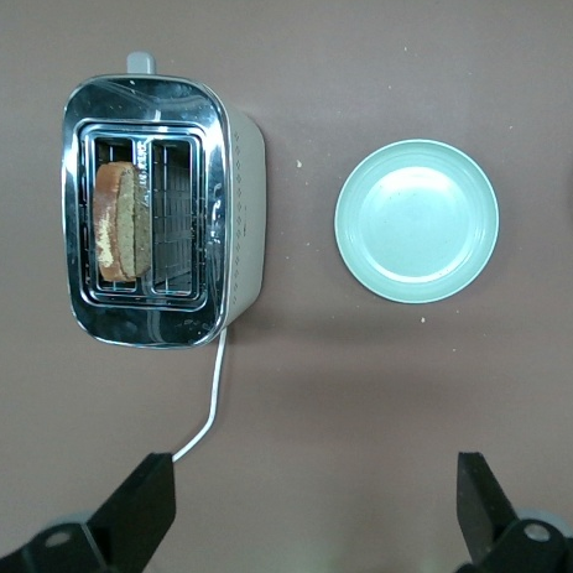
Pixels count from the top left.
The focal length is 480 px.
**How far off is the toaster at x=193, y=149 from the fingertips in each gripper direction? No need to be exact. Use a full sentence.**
From the current fingertip position, the toaster is reached by moving 13 centimeters to the left, 16 centimeters up and 27 centimeters forward.

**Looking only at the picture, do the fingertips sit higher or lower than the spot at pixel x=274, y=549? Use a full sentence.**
The fingertips are higher in the picture.

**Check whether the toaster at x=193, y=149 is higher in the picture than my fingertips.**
Yes.

